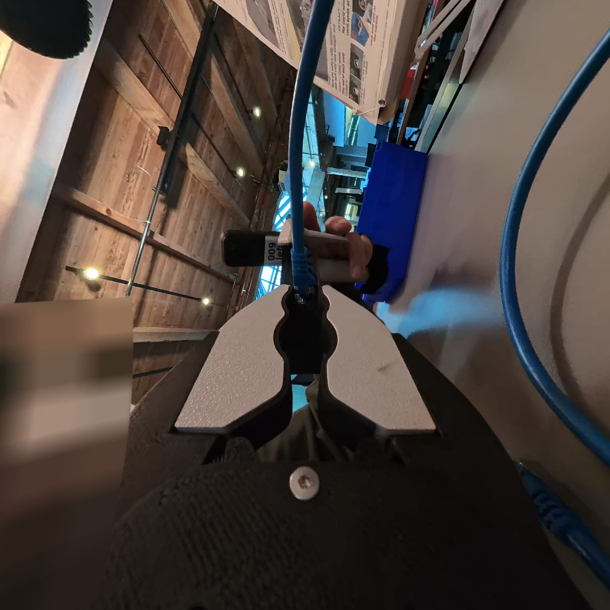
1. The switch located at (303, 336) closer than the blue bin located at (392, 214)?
Yes
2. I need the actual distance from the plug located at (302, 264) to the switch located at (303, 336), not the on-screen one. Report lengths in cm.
~3.9 centimetres
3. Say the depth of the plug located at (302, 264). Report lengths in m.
~0.124 metres
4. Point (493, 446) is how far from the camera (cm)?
~6.0 centimetres
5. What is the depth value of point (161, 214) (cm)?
~347.7 centimetres
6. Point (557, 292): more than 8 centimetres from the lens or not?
Yes
